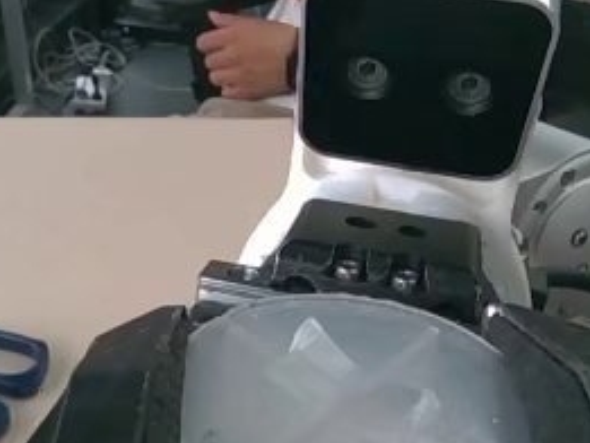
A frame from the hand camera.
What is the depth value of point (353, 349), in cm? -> 10.8 cm
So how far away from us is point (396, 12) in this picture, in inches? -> 5.8 in
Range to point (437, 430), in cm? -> 9.6 cm
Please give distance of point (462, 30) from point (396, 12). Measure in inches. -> 0.4 in
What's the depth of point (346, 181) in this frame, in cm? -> 17.5 cm
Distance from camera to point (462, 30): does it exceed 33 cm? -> No
